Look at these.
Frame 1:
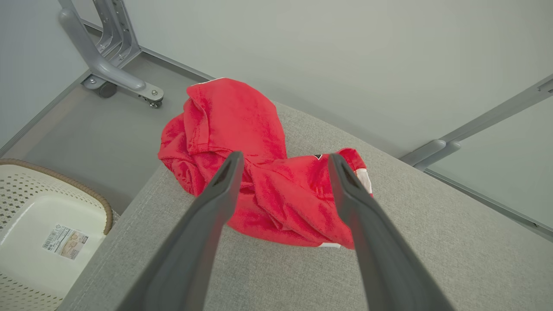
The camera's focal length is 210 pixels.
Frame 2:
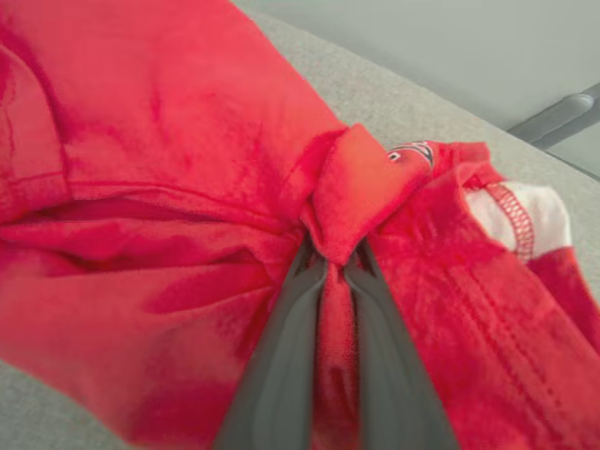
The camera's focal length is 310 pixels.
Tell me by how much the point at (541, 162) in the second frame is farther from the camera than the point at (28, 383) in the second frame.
About 2.1 inches
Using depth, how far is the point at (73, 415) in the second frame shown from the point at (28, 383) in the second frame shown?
About 0.7 inches
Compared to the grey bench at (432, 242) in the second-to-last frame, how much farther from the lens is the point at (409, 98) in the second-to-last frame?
About 9.3 inches
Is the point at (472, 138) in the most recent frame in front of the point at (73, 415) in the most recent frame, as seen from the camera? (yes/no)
No
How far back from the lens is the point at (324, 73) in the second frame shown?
About 5.3 inches
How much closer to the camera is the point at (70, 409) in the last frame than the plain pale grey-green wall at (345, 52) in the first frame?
13.9 inches
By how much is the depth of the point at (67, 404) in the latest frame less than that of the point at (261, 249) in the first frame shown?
4.7 inches
